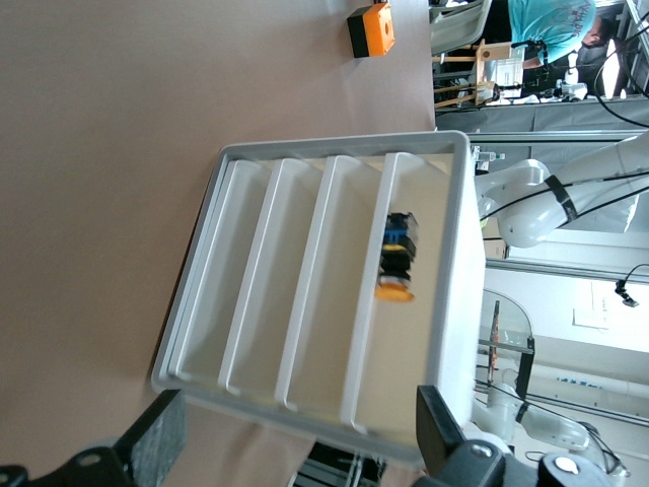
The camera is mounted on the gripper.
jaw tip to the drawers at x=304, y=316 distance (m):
0.218
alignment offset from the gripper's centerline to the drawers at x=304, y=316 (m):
left: 0.012, down: 0.023
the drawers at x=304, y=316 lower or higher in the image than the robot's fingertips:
higher
